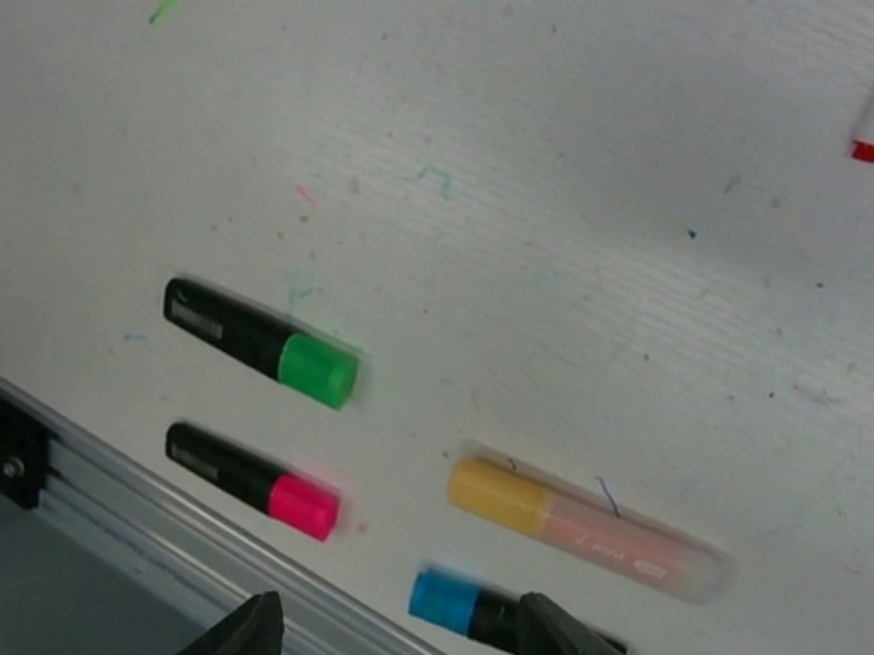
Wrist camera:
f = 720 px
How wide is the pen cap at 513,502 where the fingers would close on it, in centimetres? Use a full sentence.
From the image, the width of the pen cap at 513,502 is estimated at 2.1 centimetres.
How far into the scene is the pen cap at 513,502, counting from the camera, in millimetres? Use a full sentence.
The pen cap at 513,502 appears at a camera distance of 307 millimetres.
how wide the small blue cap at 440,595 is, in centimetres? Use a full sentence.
The estimated width of the small blue cap at 440,595 is 3.2 centimetres.
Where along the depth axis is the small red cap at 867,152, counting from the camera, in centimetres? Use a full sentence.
The range from the camera to the small red cap at 867,152 is 21.5 centimetres.
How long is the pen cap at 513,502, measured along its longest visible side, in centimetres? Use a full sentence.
At full length, the pen cap at 513,502 measures close to 4.4 centimetres.
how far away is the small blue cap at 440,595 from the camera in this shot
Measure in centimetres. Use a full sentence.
The small blue cap at 440,595 sits 35.4 centimetres from the camera.
